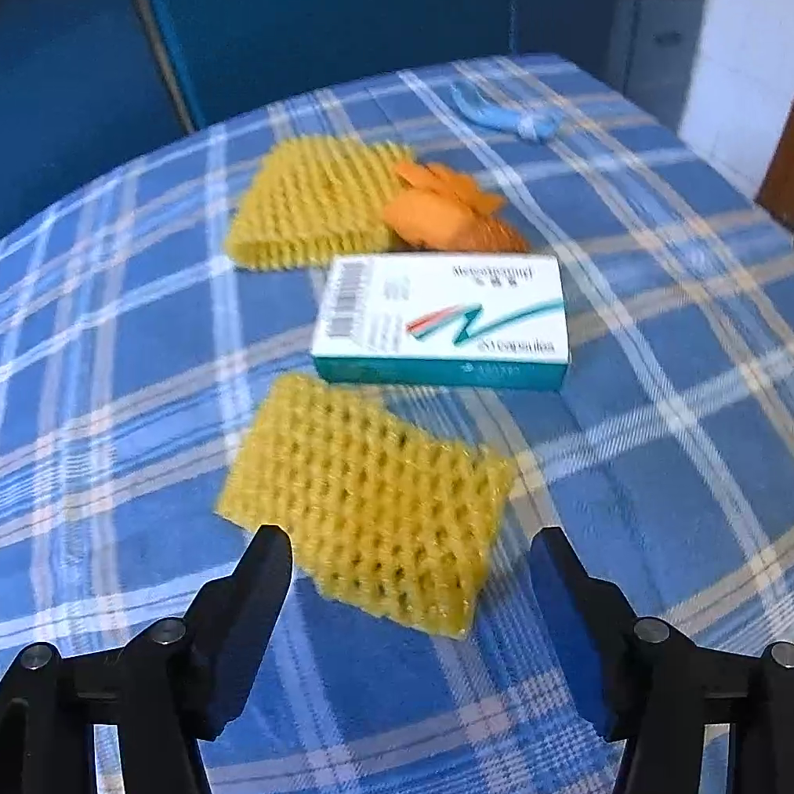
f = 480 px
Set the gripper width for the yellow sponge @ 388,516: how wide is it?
I'd put it at 5.8 cm.
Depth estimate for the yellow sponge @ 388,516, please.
Maybe 13.9 cm.
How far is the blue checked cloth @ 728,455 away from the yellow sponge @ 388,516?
Straight line: 12.5 cm.
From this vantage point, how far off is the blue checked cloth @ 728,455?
Estimated at 15.1 cm.
